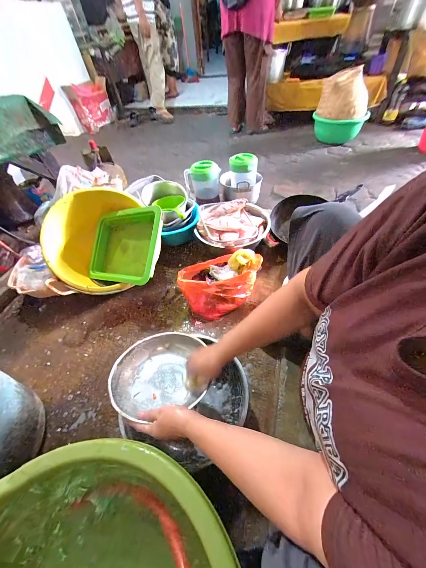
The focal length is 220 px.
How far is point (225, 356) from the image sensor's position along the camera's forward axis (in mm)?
457

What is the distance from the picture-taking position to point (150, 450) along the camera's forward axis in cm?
37.0

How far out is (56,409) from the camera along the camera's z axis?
688 millimetres

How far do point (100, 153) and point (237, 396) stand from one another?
1.60 metres

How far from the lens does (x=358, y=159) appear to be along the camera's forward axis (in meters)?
1.63

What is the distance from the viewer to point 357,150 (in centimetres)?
172.0

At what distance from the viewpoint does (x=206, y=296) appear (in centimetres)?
83.6

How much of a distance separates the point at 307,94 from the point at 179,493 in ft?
8.76

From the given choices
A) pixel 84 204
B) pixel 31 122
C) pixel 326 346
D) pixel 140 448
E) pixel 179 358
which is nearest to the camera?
pixel 326 346

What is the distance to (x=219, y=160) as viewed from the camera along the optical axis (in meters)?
2.10

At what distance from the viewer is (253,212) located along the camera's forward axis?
1098 mm

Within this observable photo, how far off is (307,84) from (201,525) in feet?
8.83

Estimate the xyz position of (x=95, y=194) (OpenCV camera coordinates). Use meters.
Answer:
(-0.470, -0.349, 0.925)

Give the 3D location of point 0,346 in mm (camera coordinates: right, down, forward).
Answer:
(-814, 250, 857)

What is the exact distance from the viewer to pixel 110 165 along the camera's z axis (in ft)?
4.95

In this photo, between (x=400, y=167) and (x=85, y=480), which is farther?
(x=400, y=167)

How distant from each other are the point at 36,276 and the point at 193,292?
1.988ft

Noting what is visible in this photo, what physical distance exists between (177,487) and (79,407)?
519 mm

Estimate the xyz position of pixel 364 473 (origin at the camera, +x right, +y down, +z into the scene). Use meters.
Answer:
(0.123, 0.155, 0.164)

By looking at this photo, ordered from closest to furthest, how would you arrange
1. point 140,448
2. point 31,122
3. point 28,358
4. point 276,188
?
1. point 140,448
2. point 28,358
3. point 31,122
4. point 276,188

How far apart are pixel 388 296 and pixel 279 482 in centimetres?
24.7

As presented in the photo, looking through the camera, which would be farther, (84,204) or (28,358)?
(84,204)

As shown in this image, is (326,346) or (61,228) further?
(61,228)
